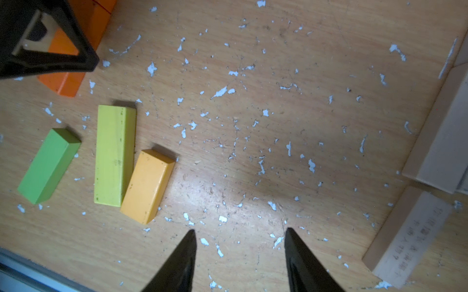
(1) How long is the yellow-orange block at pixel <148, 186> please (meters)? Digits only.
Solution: 0.063
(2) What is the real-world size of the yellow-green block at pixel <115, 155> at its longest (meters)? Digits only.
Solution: 0.089
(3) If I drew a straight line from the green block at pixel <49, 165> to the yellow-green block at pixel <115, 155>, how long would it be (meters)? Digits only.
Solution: 0.076
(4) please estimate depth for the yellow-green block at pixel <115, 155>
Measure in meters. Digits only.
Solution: 0.154
